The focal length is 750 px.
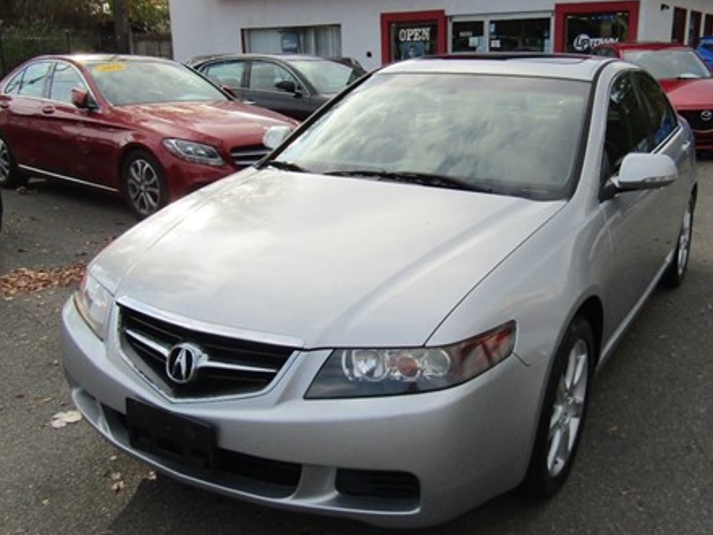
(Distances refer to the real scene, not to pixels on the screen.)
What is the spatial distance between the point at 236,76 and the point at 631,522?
957 centimetres

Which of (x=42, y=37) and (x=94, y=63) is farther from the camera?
(x=42, y=37)

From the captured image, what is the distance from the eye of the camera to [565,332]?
255cm

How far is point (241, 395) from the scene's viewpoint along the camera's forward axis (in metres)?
2.25

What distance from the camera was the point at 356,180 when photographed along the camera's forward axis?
332 centimetres

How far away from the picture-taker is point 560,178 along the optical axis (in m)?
3.07

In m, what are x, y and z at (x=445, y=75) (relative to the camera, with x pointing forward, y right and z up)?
(3.84, 0.46, 0.99)

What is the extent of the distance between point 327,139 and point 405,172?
614 millimetres

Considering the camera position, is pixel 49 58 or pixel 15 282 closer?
pixel 15 282

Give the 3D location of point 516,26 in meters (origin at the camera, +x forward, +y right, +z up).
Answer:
(16.94, 3.64, 5.47)

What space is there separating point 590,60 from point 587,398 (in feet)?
6.13

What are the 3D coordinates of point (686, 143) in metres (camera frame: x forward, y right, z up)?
(5.04, 2.26, 0.85)

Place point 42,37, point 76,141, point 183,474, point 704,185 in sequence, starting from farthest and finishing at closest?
point 42,37
point 704,185
point 76,141
point 183,474

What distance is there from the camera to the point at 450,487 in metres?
2.21

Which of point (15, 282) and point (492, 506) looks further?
point (15, 282)

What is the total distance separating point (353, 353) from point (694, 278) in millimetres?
4207

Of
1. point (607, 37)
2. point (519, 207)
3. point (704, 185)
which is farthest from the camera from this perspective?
point (607, 37)

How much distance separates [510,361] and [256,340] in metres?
0.77

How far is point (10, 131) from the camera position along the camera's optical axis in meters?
8.36

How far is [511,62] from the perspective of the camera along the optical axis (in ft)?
12.7

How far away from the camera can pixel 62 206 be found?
8002mm

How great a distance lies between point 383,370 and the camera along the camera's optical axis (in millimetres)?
2170

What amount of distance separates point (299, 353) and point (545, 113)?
6.01 feet
